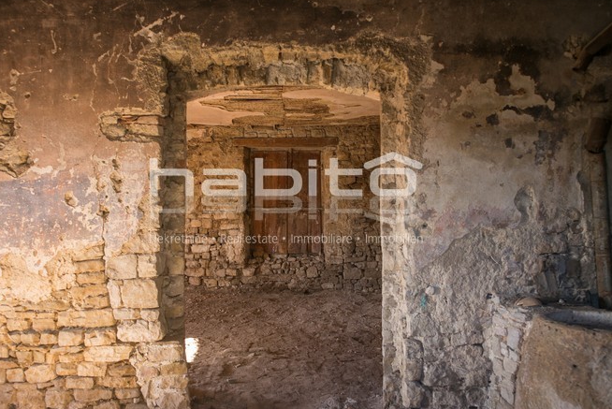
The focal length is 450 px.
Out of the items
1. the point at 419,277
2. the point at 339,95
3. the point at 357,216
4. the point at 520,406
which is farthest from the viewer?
the point at 357,216

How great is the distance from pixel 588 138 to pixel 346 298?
421cm

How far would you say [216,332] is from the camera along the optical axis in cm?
511

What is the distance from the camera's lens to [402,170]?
3019mm

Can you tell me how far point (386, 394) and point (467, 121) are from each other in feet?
6.34

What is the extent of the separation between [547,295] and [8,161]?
3636 millimetres

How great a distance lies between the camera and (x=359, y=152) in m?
7.18

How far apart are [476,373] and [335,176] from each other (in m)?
4.63

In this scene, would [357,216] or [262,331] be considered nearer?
[262,331]

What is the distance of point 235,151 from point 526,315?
17.2ft

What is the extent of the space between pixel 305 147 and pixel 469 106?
438 cm

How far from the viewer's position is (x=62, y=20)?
2861 mm

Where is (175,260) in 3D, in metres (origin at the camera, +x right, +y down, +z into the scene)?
(-0.91, 0.39, 3.08)

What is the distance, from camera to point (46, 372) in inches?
113

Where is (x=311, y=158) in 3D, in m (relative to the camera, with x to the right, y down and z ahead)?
(0.08, -0.76, 7.38)

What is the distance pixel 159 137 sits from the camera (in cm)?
291

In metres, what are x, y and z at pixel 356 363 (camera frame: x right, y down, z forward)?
(0.45, 1.44, 4.09)

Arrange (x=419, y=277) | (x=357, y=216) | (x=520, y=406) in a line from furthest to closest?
(x=357, y=216)
(x=419, y=277)
(x=520, y=406)

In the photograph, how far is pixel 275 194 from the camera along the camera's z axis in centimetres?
738

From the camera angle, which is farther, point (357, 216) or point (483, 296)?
point (357, 216)

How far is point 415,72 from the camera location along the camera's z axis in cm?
298

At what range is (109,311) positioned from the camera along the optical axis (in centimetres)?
288
